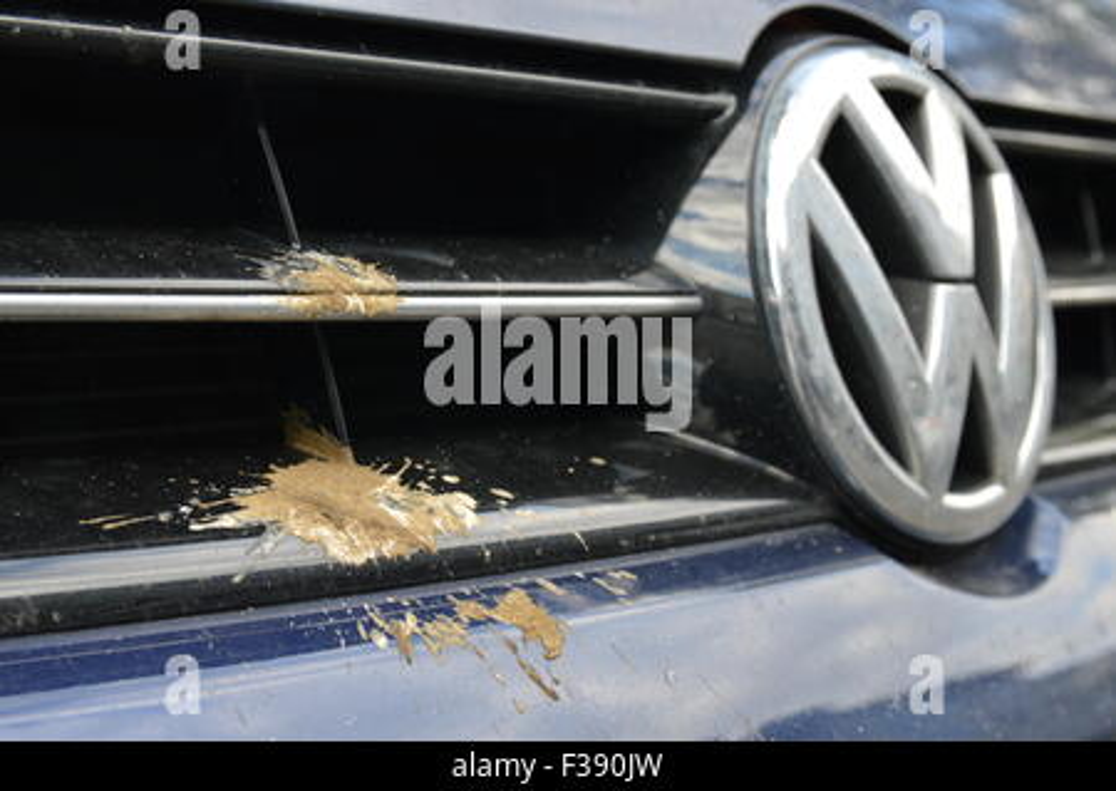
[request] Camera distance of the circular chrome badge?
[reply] 53.4 centimeters
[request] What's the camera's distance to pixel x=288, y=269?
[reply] 44.7 centimeters
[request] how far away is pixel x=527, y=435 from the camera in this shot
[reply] 50.9 centimeters
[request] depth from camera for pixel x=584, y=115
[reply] 50.4 centimeters
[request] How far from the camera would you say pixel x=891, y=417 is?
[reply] 51.5 centimeters
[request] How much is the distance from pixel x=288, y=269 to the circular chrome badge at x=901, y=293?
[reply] 17.3 centimeters
